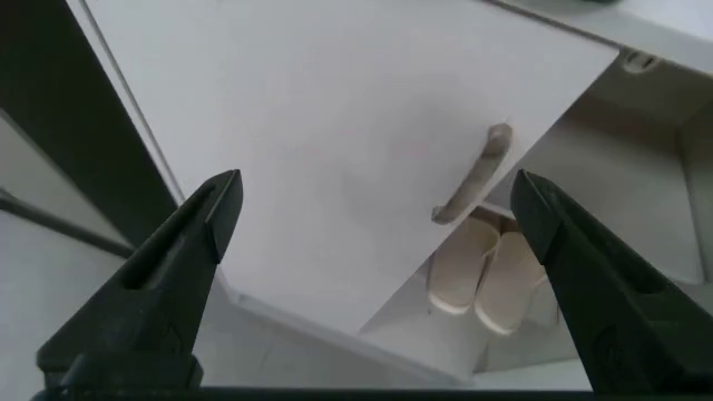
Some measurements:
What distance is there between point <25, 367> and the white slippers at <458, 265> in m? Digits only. 0.88
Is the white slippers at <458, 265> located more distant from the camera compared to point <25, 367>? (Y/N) N
